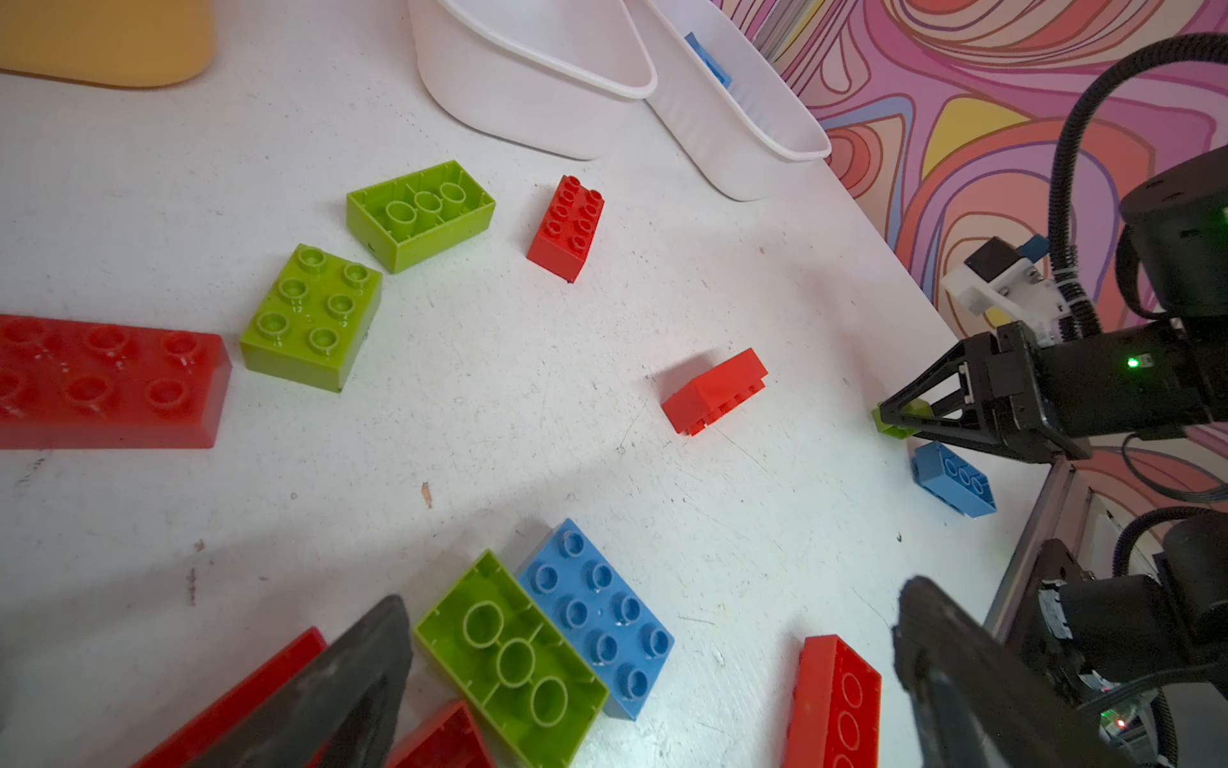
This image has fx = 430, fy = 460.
> To drag the green lego at [416, 214] toward the middle of the image, which side of it do you hold, right or left?
Right.
> Suppose another picture is butted against this photo's right edge. Is the green lego at [416, 214] nearer that shared border than the opposite edge?
No.
